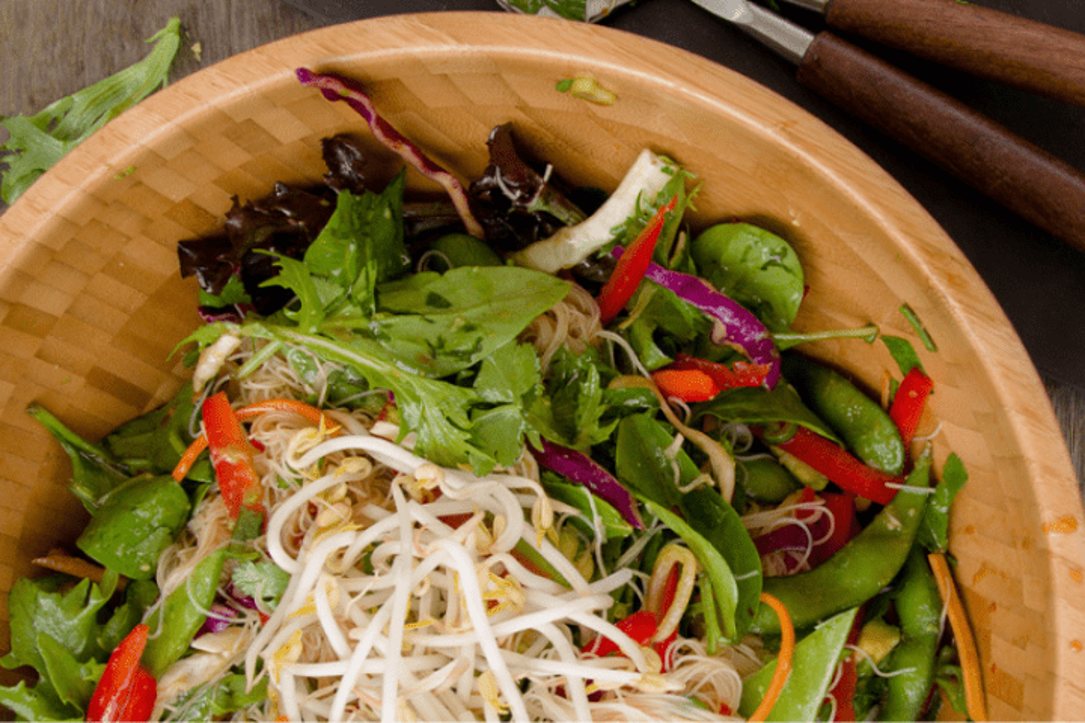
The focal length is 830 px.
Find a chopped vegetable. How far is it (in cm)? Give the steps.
Location: (394, 139)
Edges: (299, 68), (482, 231)
Size in the image = sqrt((482 - 299)^2 + (231 - 68)^2) = 245 px
Actual size: about 6.3 cm
Distance from the camera = focal length * actual size / size in the image = 830 * 6.3 / 245 = 21.3 cm
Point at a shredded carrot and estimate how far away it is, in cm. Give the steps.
Location: (252, 414)
Edges: (174, 467), (312, 405)
Size in the image = sqrt((312 - 174)^2 + (467 - 405)^2) = 151 px
Actual size: about 4.2 cm
Distance from the camera = focal length * actual size / size in the image = 830 * 4.2 / 151 = 23.1 cm
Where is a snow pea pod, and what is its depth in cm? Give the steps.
Location: (852, 562)
Edges: (760, 633), (930, 466)
Size in the image = sqrt((930 - 760)^2 + (633 - 466)^2) = 238 px
Actual size: about 6.6 cm
Distance from the camera = focal length * actual size / size in the image = 830 * 6.6 / 238 = 23.0 cm
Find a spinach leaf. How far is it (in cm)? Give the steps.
Location: (764, 408)
Edges: (698, 404), (838, 437)
Size in the image = sqrt((838 - 698)^2 + (437 - 404)^2) = 144 px
Actual size: about 4.1 cm
Distance from the camera = focal length * actual size / size in the image = 830 * 4.1 / 144 = 23.6 cm
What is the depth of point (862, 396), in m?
0.24
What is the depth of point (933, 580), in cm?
23.1
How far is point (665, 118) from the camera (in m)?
0.21
